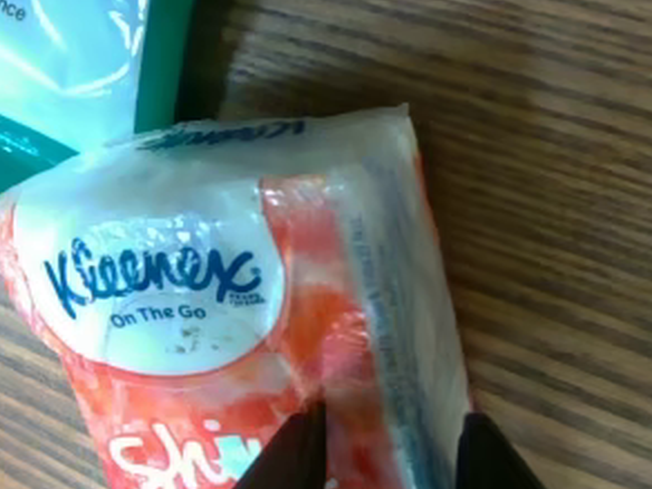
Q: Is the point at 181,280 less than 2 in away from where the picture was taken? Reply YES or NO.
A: NO
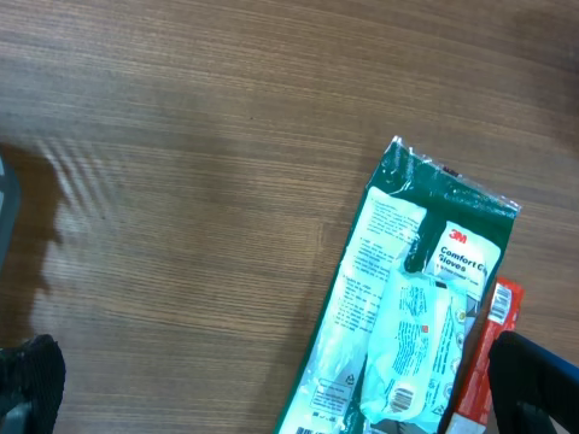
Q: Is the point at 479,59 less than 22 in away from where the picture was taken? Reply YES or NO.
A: YES
